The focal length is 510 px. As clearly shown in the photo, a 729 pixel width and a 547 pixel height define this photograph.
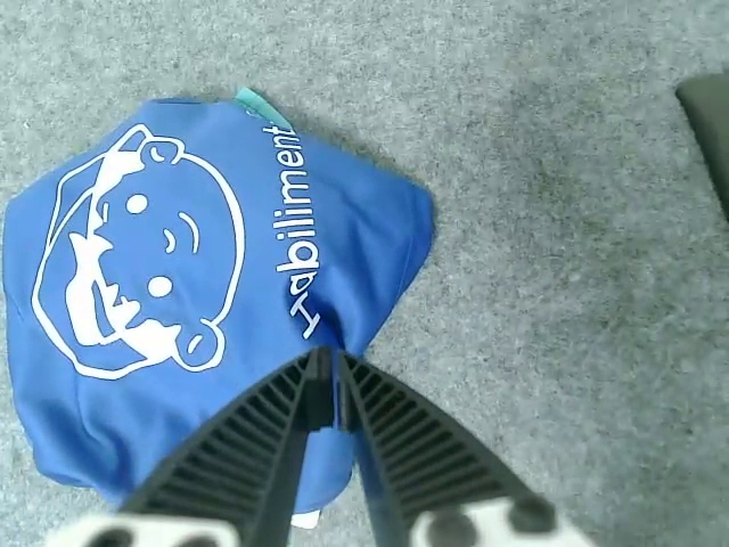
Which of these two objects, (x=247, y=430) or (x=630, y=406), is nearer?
(x=247, y=430)

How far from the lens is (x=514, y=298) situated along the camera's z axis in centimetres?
28.4

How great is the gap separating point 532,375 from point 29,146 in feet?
1.19

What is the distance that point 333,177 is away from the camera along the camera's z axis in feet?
0.86

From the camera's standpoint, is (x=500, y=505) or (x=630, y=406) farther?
(x=630, y=406)

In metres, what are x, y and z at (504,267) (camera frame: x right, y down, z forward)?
(0.079, -0.004, 0.287)

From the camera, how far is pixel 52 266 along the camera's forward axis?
0.905 feet

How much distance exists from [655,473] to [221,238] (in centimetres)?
24.9

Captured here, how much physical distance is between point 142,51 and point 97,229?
0.15 meters

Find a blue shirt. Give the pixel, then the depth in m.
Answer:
[194,285], 0.251 m

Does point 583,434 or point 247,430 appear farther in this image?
point 583,434

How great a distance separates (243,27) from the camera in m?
0.33

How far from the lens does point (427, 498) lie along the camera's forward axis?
8.3cm

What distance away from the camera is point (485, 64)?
298 millimetres

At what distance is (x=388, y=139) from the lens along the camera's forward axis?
306mm

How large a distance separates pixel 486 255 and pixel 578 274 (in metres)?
0.05

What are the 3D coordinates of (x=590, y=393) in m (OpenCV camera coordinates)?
(0.120, 0.063, 0.273)

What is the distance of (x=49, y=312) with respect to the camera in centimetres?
27.5
